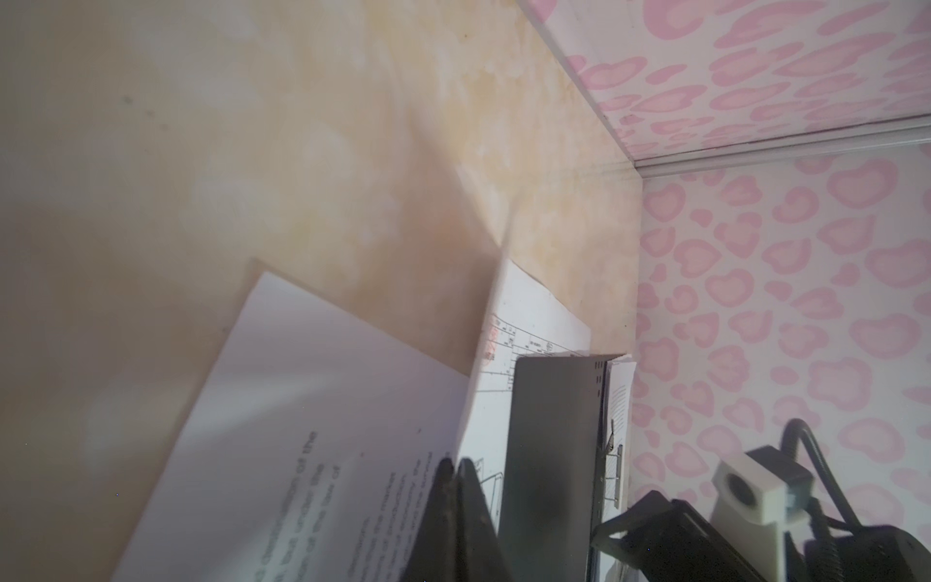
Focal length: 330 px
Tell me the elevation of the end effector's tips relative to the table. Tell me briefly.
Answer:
The tool tip's height over the table is 2.8 centimeters.
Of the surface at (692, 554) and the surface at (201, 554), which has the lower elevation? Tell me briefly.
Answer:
Of the surface at (692, 554) and the surface at (201, 554), the surface at (201, 554) is lower.
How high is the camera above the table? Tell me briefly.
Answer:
The camera is 8.1 centimeters above the table.
